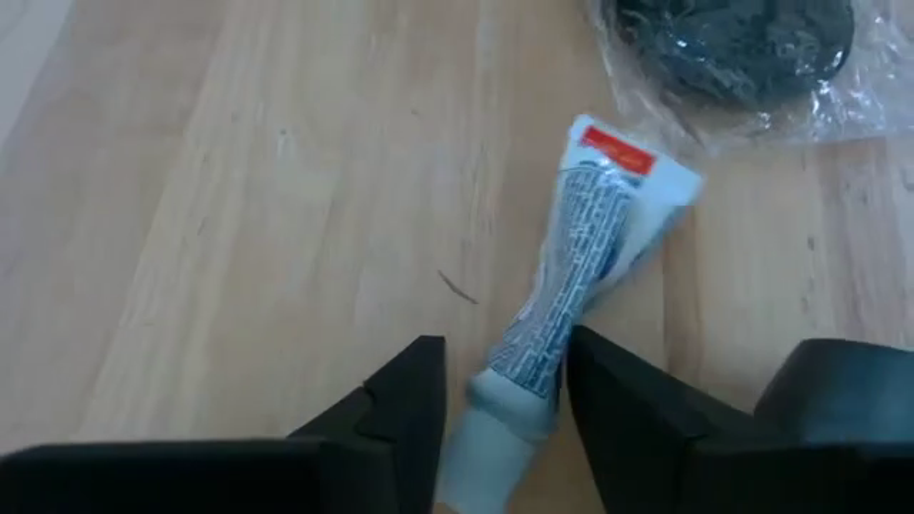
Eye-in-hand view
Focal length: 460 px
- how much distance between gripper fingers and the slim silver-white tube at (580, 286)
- About 2.2 cm.
